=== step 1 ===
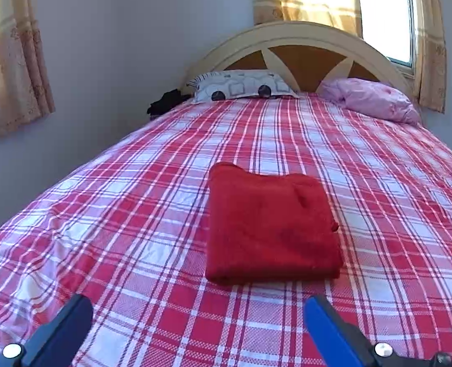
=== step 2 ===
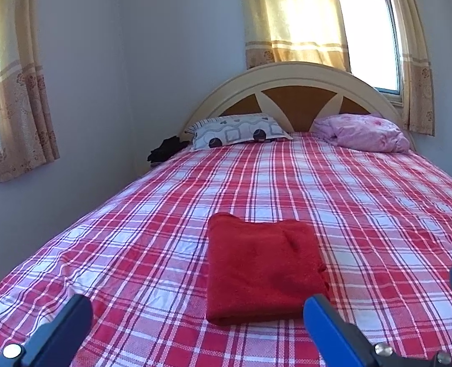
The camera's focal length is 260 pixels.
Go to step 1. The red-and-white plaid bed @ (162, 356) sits 21.7 centimetres from the camera.
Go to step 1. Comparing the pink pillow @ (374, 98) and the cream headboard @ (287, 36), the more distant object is the cream headboard.
